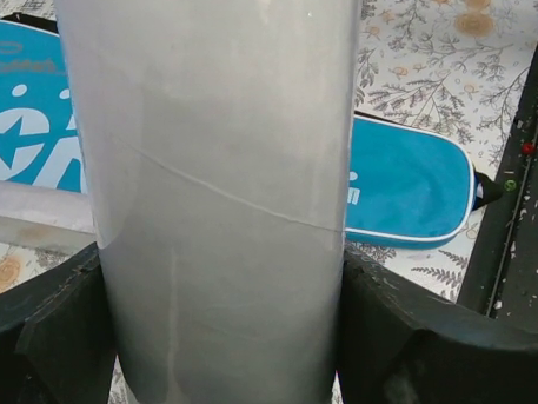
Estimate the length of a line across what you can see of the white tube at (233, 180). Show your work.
Actual size ≈ 5.4 cm
Opposite edges: (87, 180), (346, 180)
Size in the image = 346 − 87 = 259 px
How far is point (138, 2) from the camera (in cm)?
7.2
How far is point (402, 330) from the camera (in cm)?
8.1
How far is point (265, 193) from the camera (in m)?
0.08
